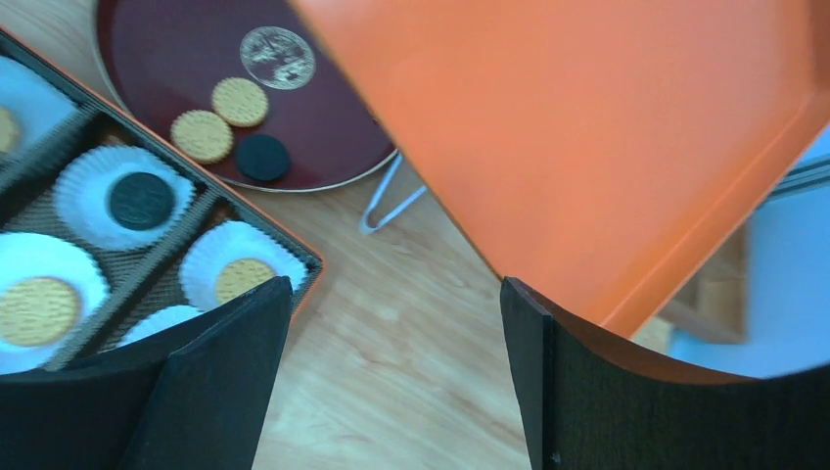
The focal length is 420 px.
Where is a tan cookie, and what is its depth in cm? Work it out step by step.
Location: (237, 98)
Edges: (218, 84), (263, 120)
Size in the image = sqrt((263 - 218)^2 + (120 - 84)^2) = 58 px
Physical size ≈ 5.0 cm
Distance = focal length * physical size / size in the image = 420 * 5.0 / 58 = 36.2 cm
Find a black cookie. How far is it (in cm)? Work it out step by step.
Location: (142, 198)
Edges: (141, 172), (141, 230)
Size in the image = 230 - 172 = 58 px
Physical size ≈ 4.7 cm
Distance = focal length * physical size / size in the image = 420 * 4.7 / 58 = 34.0 cm
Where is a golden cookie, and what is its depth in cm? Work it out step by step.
Location: (41, 301)
Edges: (40, 277), (40, 345)
Size in the image = 345 - 277 = 68 px
Physical size ≈ 4.7 cm
Distance = focal length * physical size / size in the image = 420 * 4.7 / 68 = 29.0 cm
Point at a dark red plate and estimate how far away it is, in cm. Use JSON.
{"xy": [177, 44], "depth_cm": 38.5}
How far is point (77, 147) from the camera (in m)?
0.313
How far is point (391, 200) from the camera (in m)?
0.436
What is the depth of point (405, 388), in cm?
39.4
